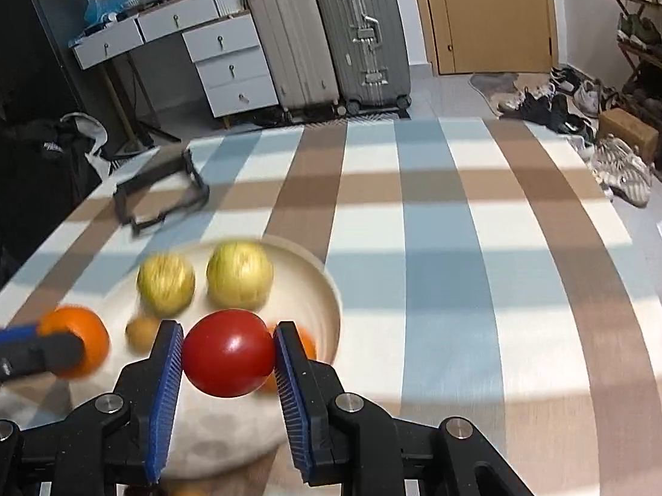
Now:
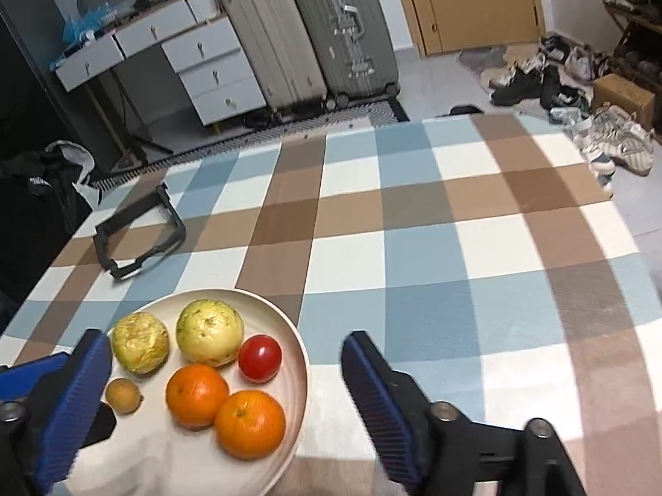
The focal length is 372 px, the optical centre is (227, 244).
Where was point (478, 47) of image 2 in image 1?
[490, 72]
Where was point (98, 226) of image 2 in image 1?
[119, 185]
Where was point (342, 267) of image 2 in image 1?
[363, 231]
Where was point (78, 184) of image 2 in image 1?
[91, 155]
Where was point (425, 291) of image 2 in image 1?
[442, 256]
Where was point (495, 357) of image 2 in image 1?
[507, 315]
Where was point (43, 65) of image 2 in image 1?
[62, 41]
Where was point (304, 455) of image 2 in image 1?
hidden
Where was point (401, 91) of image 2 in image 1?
[412, 105]
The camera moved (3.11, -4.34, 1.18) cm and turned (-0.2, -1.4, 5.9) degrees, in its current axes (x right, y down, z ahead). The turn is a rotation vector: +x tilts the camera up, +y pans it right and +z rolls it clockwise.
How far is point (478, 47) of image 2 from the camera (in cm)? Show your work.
Match in image 1: (490, 72)
Lens distortion: too large to triangulate
Depth by eye ≈ 159.3 cm
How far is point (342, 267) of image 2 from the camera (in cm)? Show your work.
Match in image 1: (363, 231)
Lens distortion: small
Without the rotation = (363, 231) rotated by (0.2, 1.4, -5.9) degrees = (371, 215)
Parallax in y = 215 - 267 = -52 px
Pixels from centre = 215 - 244 = -29 px
Depth = (focal length × move down - pixels from centre × move ahead) / parallax = (372 × (-4.34) - (-29) × 1.18) / (-52) = (-1614.48 - (-34.22)) / (-52) = -1580.26 / (-52) = 30.4 cm
